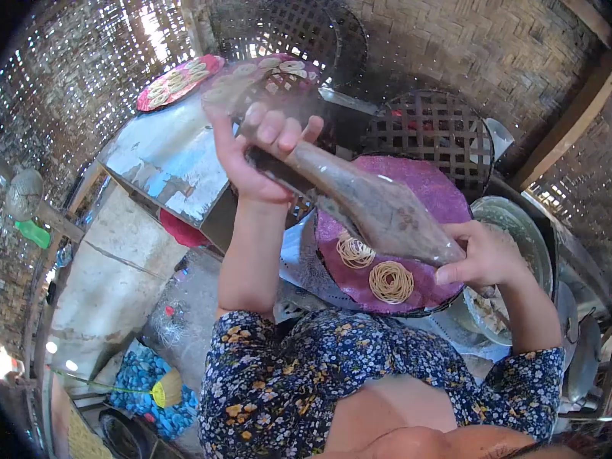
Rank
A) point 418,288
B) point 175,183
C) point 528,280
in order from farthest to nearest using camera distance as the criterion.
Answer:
point 175,183
point 418,288
point 528,280

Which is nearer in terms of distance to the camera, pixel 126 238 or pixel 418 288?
pixel 418 288

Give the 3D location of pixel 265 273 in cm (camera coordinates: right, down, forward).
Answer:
(-5.1, 5.4, 28.9)

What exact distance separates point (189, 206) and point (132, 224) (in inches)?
28.48

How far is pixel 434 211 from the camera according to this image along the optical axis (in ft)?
1.49

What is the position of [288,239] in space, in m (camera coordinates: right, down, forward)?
(-0.048, 0.027, 0.655)

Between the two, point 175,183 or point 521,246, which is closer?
point 175,183

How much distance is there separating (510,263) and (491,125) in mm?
637

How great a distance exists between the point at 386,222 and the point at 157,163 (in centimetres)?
56.0

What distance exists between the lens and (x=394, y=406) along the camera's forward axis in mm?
179

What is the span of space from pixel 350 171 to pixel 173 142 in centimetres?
54.4

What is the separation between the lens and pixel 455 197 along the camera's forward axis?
0.46 meters

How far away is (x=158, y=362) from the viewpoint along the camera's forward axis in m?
1.14

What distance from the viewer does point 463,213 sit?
0.44 meters

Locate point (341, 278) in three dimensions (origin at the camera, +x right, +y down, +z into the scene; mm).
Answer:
(60, 84, 390)

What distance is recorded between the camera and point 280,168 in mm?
224

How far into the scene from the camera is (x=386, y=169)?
48.4 centimetres

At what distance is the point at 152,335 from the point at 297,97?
1574mm

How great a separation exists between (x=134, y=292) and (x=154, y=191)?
1.00m

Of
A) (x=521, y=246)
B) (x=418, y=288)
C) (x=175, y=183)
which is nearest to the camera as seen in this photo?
(x=418, y=288)

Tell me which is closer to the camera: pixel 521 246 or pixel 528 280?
pixel 528 280

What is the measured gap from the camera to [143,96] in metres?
0.63

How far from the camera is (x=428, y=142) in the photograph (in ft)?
1.95
